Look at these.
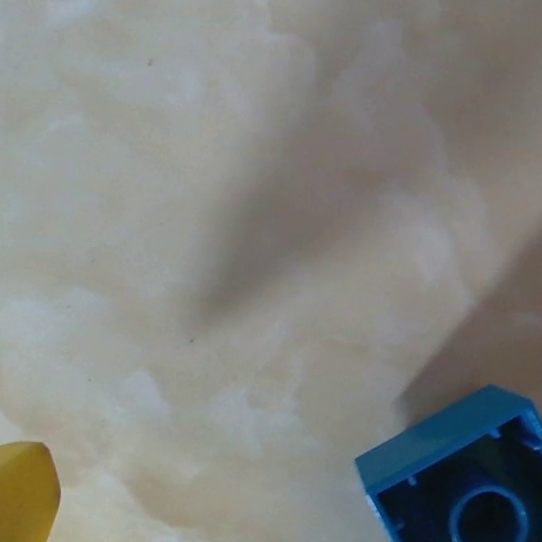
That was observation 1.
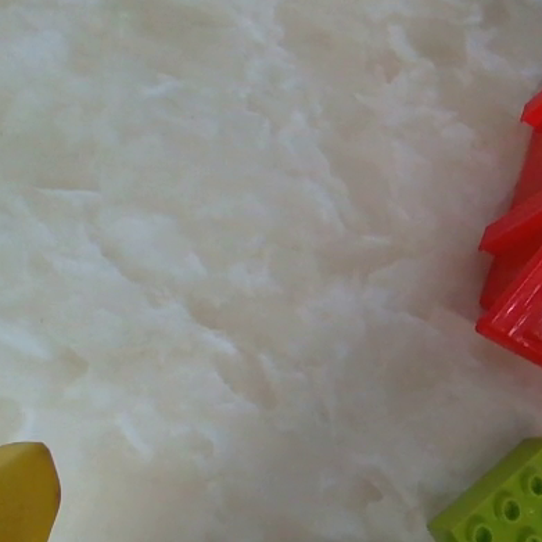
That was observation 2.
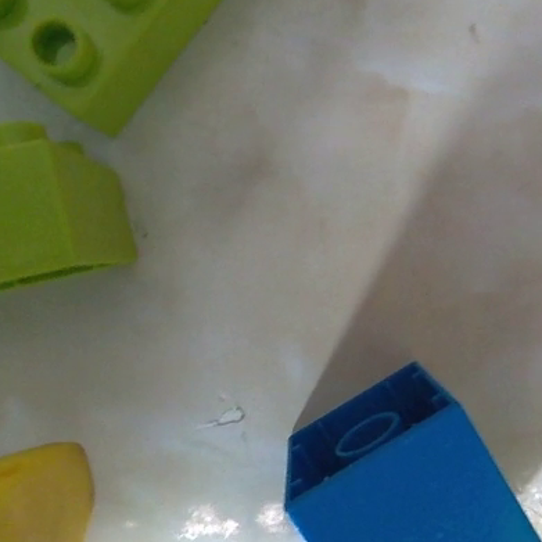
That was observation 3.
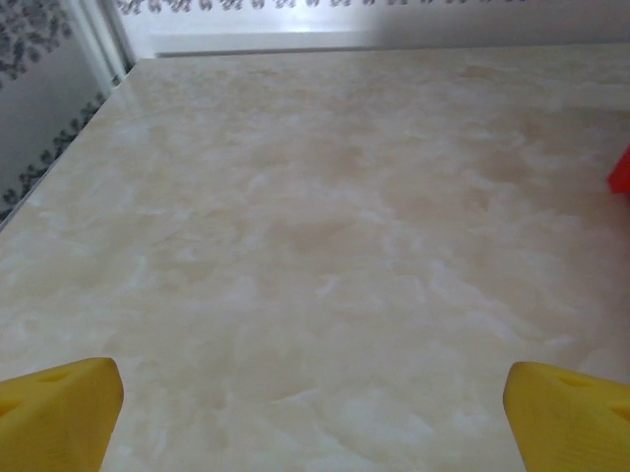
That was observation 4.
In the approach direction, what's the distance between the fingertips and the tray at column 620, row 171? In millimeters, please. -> 170 mm
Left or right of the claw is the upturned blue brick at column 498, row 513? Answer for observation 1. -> right
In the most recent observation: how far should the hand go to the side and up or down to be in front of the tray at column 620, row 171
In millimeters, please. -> 196 mm to the right and 4 mm up
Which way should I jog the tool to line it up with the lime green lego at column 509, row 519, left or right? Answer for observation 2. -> right
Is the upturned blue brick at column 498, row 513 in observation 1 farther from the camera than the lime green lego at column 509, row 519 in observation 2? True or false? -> false
